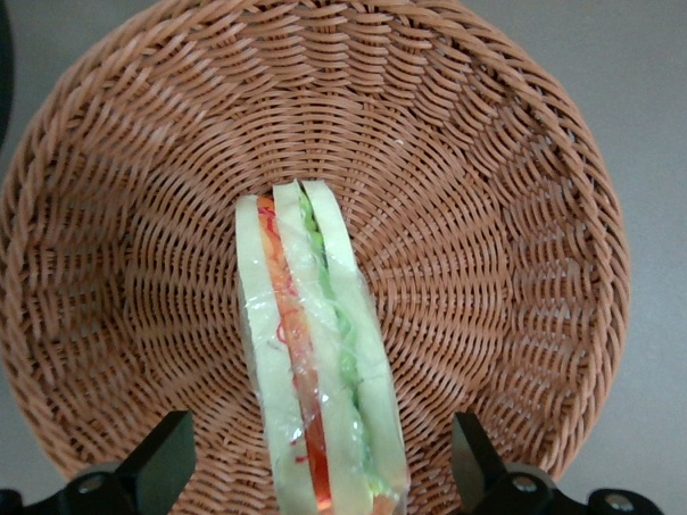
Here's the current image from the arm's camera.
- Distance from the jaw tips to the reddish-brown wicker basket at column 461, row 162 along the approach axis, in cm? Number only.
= 9.0
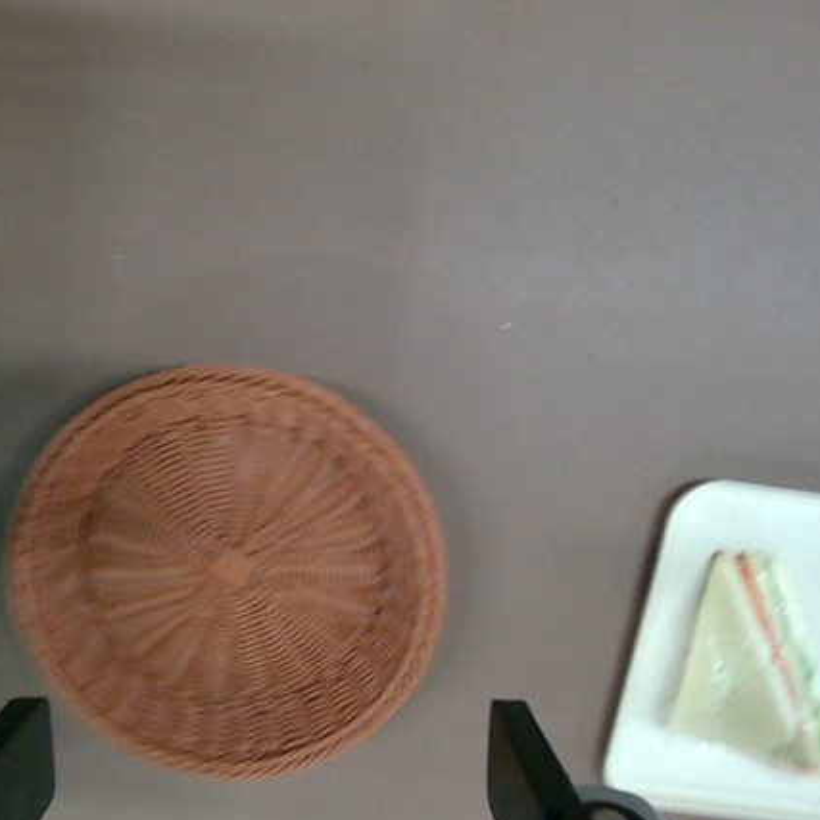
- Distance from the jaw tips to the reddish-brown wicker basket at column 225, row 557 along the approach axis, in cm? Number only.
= 36.4
